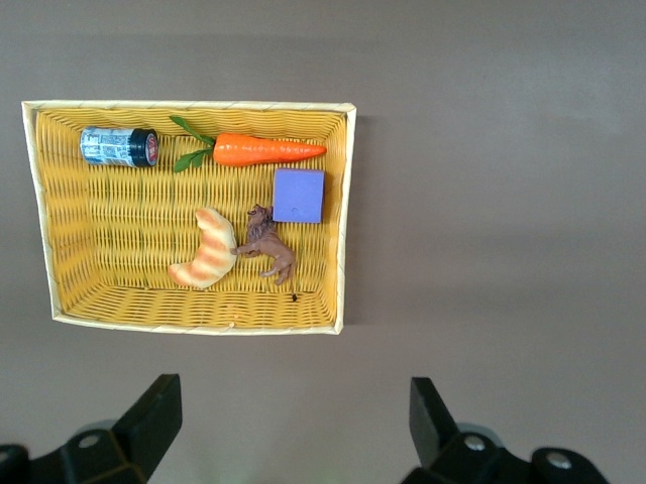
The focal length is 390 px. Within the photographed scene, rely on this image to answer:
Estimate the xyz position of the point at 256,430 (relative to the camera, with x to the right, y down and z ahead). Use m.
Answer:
(-0.111, 0.302, 0.627)

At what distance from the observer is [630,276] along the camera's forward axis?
1.871 feet

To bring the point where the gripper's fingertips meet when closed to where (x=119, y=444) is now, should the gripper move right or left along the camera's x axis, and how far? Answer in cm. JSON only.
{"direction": "left", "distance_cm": 4.7}

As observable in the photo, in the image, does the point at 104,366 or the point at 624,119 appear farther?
the point at 104,366

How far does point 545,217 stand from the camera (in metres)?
0.55

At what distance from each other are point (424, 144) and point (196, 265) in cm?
35.0

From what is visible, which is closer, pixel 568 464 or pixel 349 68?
pixel 568 464

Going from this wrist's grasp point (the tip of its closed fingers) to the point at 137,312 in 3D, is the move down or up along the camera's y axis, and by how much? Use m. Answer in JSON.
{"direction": "down", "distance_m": 0.036}

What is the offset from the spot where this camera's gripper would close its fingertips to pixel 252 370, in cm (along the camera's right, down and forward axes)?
(-10.2, 13.7, 44.0)

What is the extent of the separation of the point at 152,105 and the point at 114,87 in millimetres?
108

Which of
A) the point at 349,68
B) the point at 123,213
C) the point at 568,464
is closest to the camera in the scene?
the point at 568,464

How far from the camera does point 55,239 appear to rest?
502 mm

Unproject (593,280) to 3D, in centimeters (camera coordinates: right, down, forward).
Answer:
(39.5, 5.5, 57.2)

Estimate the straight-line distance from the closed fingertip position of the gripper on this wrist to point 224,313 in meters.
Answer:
0.40

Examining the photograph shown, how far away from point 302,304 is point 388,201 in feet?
0.62

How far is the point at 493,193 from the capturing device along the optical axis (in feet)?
1.78

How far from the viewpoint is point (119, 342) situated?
0.59 metres

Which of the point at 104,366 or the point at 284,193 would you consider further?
the point at 104,366

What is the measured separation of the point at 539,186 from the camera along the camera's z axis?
0.54 m

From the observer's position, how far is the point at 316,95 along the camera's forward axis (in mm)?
515

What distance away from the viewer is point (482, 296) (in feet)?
1.89

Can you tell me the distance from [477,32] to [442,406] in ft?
1.71

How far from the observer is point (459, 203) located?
547 mm

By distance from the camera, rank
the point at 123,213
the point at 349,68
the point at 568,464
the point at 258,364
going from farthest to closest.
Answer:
the point at 258,364 > the point at 123,213 > the point at 349,68 > the point at 568,464

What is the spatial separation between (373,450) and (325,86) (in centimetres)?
56.6

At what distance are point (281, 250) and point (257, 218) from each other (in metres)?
0.05

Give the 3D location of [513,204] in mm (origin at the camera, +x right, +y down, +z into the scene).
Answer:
(264, -55, 547)
